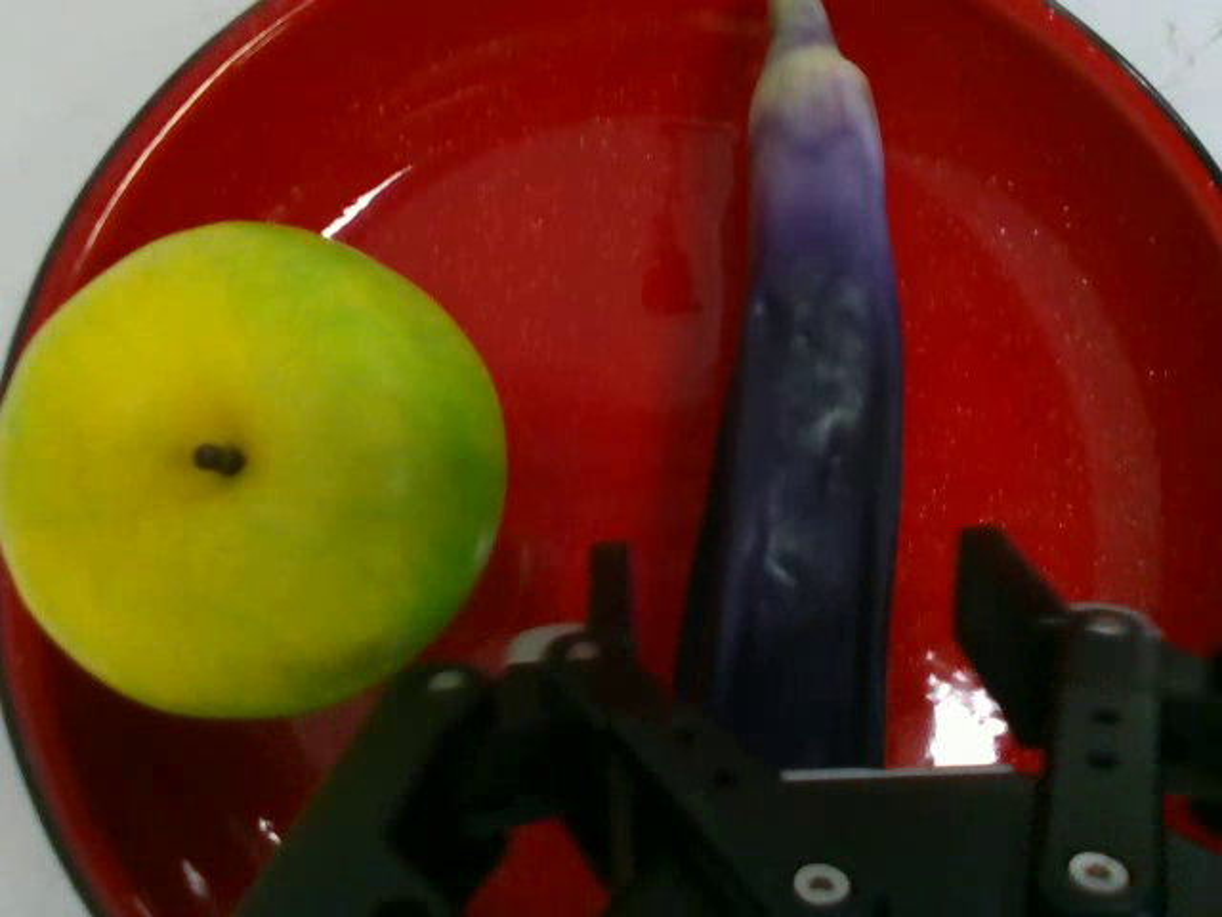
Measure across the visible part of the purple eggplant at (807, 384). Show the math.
Actual size ≈ 3.0 cm
Endpoints: (734, 379), (902, 391)
Apparent size = √((902 − 734)² + (391 − 379)²) = 168 px
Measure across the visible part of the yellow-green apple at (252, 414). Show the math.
Actual size ≈ 7.8 cm
Endpoints: (252, 224), (252, 713)
Apparent size = 713 − 224 = 489 px
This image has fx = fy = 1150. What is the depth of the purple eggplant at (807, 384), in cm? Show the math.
Depth = focal length × actual size / apparent size = 1150 × 3.0 / 168 = 20.5 cm
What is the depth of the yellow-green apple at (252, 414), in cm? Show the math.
Depth = focal length × actual size / apparent size = 1150 × 7.8 / 489 = 18.3 cm
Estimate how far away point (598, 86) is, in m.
0.254
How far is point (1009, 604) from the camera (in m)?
0.165
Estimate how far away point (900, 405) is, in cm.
20.7
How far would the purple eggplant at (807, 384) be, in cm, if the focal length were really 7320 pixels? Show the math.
Depth = focal length × actual size / apparent size = 7320 × 3.0 / 168 = 130.7 cm
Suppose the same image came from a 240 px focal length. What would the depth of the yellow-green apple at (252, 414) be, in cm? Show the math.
Depth = focal length × actual size / apparent size = 240 × 7.8 / 489 = 3.8 cm
